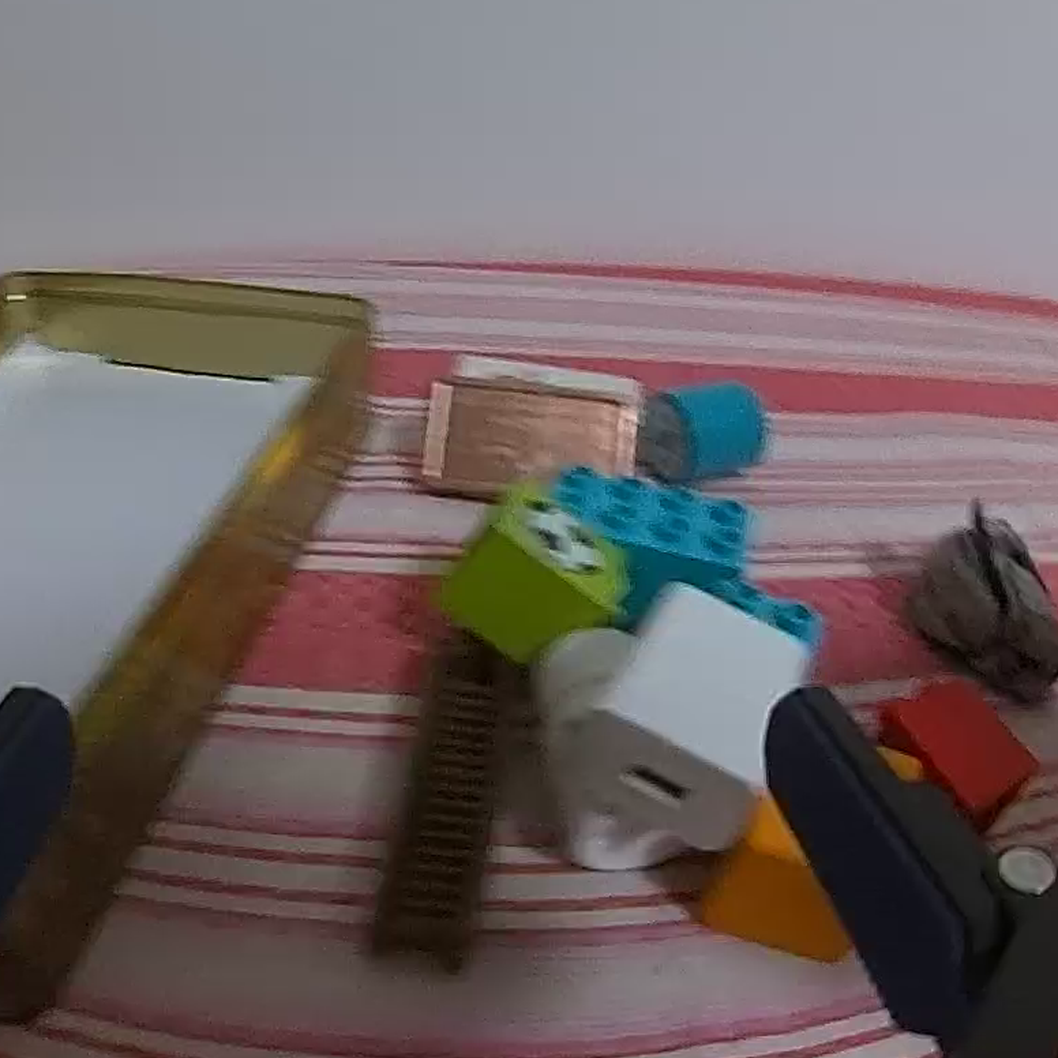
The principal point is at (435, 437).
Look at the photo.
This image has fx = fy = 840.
Prompt: Give the blue cylinder's coordinates in the camera frame, in cm, with axes x right, y down, z forward.
Response: (9.9, -0.8, 29.0)

